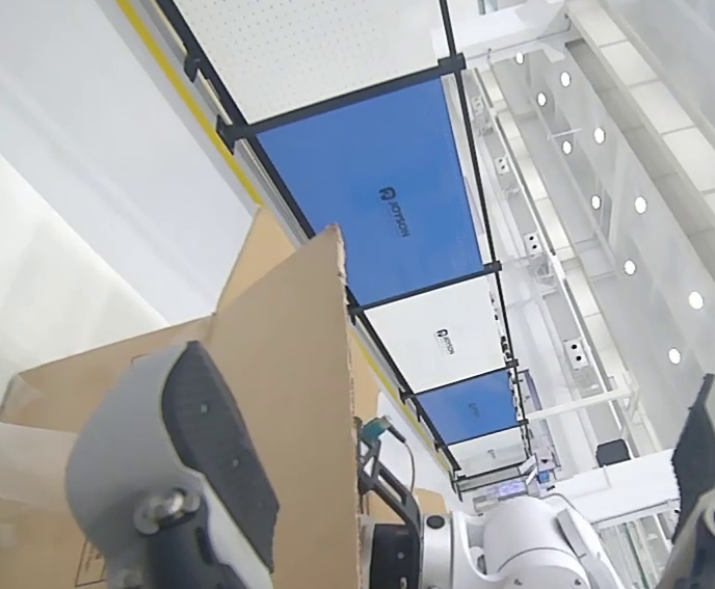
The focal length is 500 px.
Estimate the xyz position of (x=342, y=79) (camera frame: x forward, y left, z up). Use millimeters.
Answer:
(2329, 58, 938)

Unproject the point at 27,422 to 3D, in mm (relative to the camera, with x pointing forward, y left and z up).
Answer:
(358, 218, -85)

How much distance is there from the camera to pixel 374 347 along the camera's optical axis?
12.061ft

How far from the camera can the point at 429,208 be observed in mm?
2836

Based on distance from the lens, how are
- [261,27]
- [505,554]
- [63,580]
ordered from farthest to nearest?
[261,27]
[505,554]
[63,580]

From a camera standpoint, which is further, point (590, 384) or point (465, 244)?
point (590, 384)

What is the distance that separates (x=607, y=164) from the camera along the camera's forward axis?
657.9 cm

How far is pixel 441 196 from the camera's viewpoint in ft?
9.099

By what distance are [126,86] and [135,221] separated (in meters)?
0.515

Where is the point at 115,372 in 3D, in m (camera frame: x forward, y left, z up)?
(0.356, 0.159, -0.053)

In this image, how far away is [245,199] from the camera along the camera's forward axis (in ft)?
8.268

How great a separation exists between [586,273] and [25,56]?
6706 mm

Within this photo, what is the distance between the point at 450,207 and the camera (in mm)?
2825

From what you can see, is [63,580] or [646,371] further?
[646,371]

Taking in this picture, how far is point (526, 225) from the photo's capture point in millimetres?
7045

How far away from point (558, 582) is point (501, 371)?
380.4cm

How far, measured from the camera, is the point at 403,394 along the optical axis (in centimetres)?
409.9

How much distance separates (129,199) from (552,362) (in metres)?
5.744

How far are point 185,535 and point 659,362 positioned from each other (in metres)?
7.010

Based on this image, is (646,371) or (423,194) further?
(646,371)

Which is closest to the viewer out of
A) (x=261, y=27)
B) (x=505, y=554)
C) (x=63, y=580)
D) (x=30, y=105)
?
(x=63, y=580)

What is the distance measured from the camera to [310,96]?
2.389m

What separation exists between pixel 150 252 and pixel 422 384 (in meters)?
2.761
